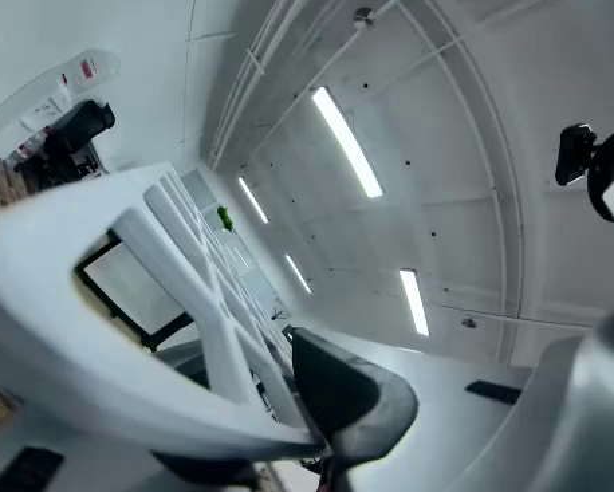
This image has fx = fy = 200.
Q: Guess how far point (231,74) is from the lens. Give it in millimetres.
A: 2272 millimetres
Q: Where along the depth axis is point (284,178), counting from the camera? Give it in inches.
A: 171.7 inches
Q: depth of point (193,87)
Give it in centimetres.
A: 204.2 centimetres
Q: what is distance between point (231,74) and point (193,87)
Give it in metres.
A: 0.624 metres
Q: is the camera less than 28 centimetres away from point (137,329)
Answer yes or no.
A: No
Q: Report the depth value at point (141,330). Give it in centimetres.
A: 61.9 centimetres
